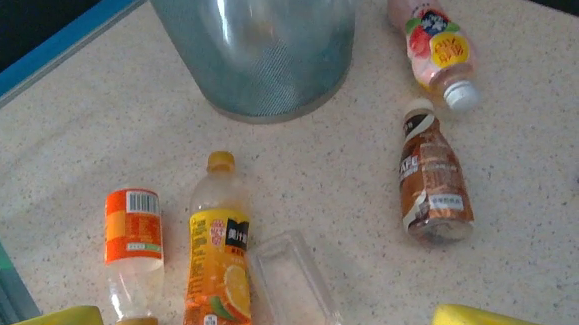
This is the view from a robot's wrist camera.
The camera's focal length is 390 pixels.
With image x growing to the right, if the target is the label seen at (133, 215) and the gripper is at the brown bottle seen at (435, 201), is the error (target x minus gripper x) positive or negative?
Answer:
negative
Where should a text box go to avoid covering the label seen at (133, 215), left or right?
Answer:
right
